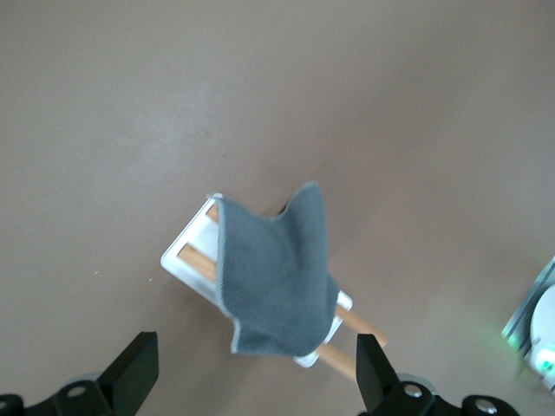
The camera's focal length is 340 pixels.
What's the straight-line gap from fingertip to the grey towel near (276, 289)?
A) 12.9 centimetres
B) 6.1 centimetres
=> A
